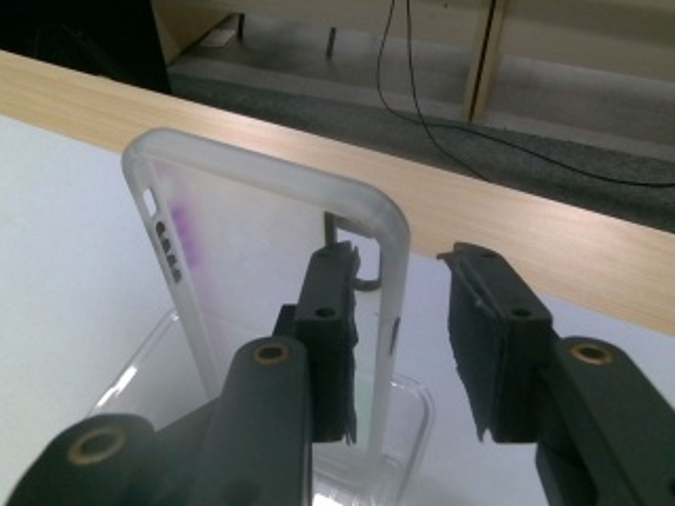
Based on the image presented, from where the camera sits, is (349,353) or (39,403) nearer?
(349,353)

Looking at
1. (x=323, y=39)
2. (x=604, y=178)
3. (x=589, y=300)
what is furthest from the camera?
(x=323, y=39)

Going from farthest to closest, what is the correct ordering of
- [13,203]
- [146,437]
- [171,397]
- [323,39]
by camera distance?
[323,39], [13,203], [171,397], [146,437]

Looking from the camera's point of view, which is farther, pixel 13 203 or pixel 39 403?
pixel 13 203

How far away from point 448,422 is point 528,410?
0.141 meters

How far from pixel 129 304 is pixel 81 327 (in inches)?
1.02

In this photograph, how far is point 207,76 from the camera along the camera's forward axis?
1745 mm

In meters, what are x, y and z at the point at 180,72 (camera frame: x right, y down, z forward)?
(-0.596, -0.689, 1.777)

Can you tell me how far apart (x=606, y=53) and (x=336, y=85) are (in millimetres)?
877

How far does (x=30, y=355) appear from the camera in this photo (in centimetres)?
24.2

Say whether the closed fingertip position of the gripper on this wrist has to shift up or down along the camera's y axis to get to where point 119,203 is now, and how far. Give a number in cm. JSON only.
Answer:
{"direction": "up", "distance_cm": 3.9}

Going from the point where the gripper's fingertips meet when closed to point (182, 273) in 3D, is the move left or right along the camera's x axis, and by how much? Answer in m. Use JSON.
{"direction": "left", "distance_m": 0.058}

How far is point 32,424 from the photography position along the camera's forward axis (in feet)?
0.718

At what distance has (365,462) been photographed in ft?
0.628

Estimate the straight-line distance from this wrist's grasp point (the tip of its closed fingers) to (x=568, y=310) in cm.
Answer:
17.1

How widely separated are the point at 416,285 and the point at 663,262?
17.0 cm

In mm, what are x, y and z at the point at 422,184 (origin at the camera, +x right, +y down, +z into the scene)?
(65, -52, 343)

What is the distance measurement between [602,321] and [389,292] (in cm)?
19.6

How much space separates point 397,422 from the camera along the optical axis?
0.201 metres

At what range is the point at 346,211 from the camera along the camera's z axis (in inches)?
3.05

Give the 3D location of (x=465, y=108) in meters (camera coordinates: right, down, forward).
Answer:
(0.408, -0.461, 1.438)

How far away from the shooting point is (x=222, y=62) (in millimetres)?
1802

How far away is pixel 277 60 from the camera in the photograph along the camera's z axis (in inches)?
70.55

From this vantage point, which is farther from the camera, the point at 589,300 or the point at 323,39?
the point at 323,39

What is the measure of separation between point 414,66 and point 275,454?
1787 millimetres

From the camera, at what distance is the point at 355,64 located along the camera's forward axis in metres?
1.740

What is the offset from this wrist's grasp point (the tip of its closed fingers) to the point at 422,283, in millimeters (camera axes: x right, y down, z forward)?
(33, 11, 143)
